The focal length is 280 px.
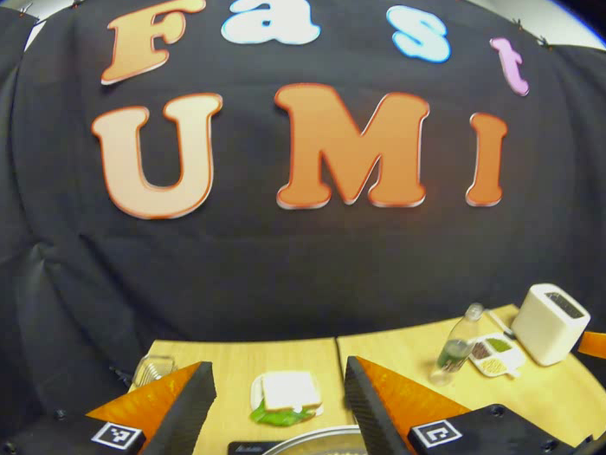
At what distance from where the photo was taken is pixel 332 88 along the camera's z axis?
0.533 m

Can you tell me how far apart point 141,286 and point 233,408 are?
0.415 meters

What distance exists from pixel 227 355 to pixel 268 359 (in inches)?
3.80

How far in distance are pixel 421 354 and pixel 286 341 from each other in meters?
0.334

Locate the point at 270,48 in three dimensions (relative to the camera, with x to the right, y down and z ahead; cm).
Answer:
(-5.9, -45.2, 49.0)

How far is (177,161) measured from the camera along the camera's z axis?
54.1 centimetres

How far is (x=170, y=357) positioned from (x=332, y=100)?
2.432 ft

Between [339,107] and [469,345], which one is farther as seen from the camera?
[339,107]

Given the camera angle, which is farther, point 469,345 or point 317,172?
point 317,172

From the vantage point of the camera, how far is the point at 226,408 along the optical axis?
1.247 ft

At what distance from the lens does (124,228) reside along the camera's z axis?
56.7 cm

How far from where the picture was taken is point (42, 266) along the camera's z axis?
1.833 feet

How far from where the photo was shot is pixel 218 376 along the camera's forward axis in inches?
18.56

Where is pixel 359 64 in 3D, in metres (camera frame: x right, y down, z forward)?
(0.139, -0.423, 0.524)

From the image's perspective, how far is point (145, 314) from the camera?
0.626 metres

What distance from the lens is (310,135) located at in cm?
55.2

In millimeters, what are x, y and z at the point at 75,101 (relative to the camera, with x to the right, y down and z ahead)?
(-558, -382, 453)

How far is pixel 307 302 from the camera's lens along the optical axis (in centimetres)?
64.7

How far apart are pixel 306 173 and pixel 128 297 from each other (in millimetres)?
585

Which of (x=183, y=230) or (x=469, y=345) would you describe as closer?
(x=469, y=345)

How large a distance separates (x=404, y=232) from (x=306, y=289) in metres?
0.278
